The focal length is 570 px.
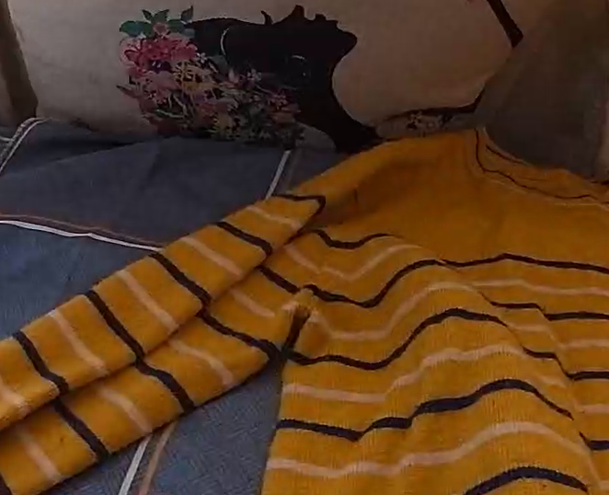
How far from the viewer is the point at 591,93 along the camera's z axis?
400 millimetres

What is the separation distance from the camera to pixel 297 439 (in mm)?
212

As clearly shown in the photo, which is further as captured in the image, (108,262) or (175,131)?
(175,131)

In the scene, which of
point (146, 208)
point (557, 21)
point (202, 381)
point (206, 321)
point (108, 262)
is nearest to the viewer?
point (202, 381)

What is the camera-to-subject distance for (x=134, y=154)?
378 mm

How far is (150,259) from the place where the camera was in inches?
11.15

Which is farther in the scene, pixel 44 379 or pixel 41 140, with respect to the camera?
pixel 41 140

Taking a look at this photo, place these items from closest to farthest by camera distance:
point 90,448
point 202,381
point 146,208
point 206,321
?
1. point 90,448
2. point 202,381
3. point 206,321
4. point 146,208

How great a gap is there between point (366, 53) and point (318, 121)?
66 millimetres

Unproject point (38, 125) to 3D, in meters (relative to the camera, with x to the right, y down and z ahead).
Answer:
(-0.204, -0.102, 0.399)

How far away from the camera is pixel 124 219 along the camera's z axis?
33.7 cm

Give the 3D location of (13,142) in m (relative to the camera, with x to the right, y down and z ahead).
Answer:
(-0.220, -0.090, 0.389)

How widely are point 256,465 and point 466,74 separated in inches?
11.00

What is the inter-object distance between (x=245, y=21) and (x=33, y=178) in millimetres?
171

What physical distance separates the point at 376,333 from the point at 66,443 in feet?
0.478

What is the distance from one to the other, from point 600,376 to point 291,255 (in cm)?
16.9

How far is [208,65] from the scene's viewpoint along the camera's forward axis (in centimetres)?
34.7

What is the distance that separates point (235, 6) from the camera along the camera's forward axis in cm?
31.2

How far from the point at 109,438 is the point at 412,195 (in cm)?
23.9

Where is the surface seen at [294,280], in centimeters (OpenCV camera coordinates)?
(-0.5, 1.7, 28.8)

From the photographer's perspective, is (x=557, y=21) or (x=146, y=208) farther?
(x=557, y=21)

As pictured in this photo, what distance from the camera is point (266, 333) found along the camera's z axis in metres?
0.253

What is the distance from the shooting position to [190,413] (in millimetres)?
229
